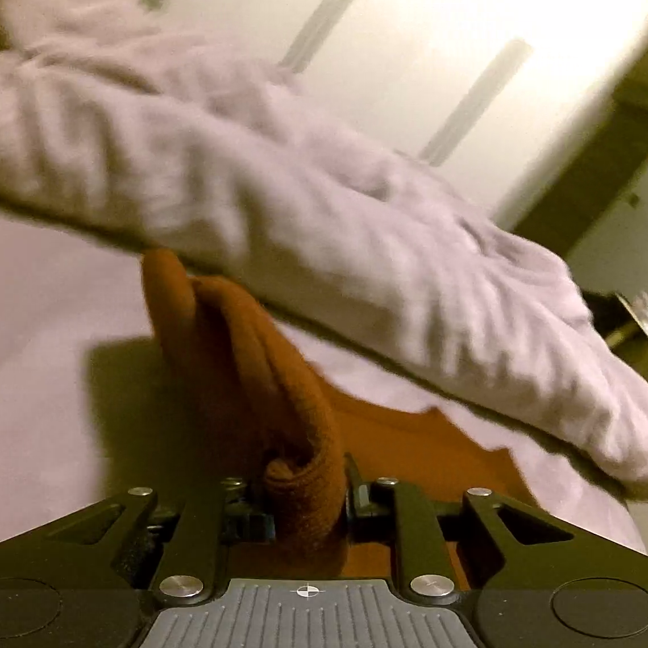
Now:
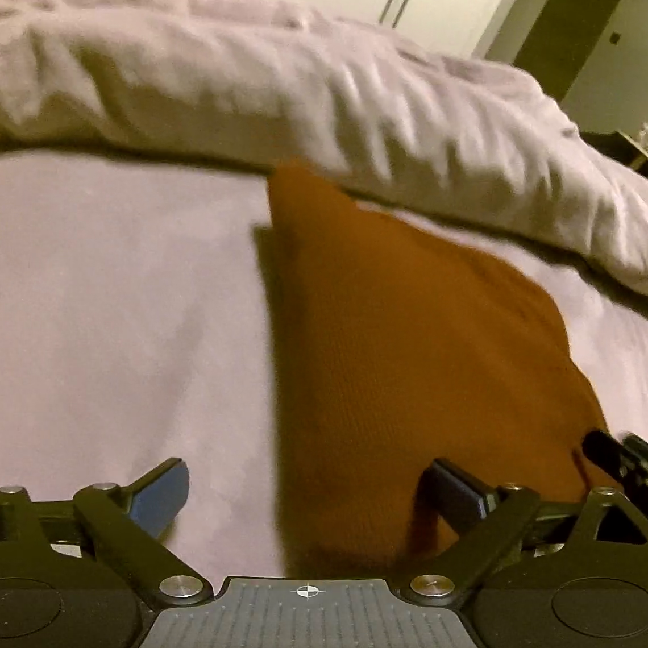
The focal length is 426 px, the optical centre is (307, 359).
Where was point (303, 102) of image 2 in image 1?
[410, 302]
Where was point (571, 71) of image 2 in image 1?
[586, 224]
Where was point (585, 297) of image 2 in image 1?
[570, 483]
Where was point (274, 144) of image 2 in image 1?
[375, 331]
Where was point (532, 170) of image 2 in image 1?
[557, 380]
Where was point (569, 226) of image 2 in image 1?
[573, 425]
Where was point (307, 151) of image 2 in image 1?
[400, 343]
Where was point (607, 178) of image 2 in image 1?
[610, 386]
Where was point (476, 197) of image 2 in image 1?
[509, 397]
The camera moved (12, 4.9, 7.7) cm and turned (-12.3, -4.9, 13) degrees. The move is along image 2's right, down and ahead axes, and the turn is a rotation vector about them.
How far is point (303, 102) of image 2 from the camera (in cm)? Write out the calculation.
Same point in image 1: (410, 302)
Lens distortion: too large to triangulate
Estimated depth: about 32.4 cm
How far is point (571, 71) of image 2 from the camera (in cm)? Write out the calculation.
Same point in image 1: (586, 224)
Lens distortion: too large to triangulate
Estimated depth: about 221.0 cm
